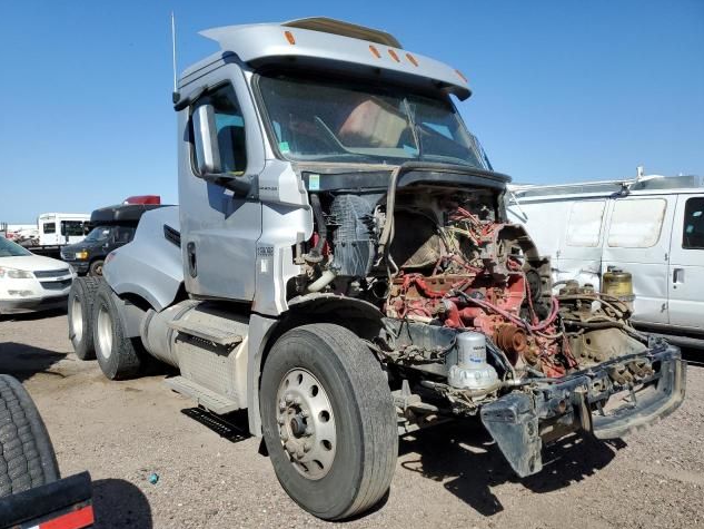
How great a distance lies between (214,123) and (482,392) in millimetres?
2586

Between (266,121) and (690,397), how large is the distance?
17.1 feet

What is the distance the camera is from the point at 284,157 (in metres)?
3.90

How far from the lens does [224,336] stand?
4159mm

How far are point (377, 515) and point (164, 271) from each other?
3292 mm

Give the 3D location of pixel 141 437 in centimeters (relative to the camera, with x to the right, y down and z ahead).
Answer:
(-176, 145, 481)

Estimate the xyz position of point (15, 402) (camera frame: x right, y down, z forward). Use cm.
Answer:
(-151, 62, 257)

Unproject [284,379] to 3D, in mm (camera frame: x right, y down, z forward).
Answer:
(-432, 730, 3655)

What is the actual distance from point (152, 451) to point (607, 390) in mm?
3352

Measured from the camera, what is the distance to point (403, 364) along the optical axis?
3.61m

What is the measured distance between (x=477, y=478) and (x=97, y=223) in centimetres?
1479

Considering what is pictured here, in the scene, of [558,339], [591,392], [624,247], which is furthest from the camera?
[624,247]

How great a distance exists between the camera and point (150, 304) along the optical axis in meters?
5.96

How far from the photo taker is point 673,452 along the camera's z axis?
452cm

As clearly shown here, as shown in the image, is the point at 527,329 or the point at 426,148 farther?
the point at 426,148

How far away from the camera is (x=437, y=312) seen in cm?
368

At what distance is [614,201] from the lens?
888 centimetres

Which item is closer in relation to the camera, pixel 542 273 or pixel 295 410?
pixel 295 410

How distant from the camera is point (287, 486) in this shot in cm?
362

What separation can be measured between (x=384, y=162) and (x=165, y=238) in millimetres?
2815

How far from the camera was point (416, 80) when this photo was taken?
186 inches

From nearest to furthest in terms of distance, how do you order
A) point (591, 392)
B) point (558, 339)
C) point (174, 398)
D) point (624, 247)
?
point (591, 392), point (558, 339), point (174, 398), point (624, 247)
